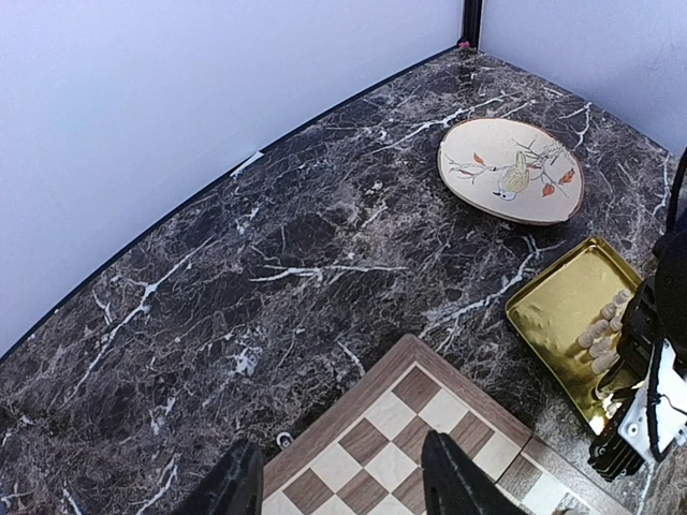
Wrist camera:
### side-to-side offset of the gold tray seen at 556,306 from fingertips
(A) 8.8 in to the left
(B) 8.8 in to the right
B

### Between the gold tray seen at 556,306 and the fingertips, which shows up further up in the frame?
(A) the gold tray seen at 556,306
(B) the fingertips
A

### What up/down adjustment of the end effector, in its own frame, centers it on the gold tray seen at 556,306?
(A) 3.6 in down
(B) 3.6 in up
A

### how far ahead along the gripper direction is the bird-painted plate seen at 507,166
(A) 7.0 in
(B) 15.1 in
B

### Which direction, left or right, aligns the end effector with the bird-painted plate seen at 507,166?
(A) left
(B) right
B

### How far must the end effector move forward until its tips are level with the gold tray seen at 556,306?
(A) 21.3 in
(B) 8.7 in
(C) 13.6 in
B

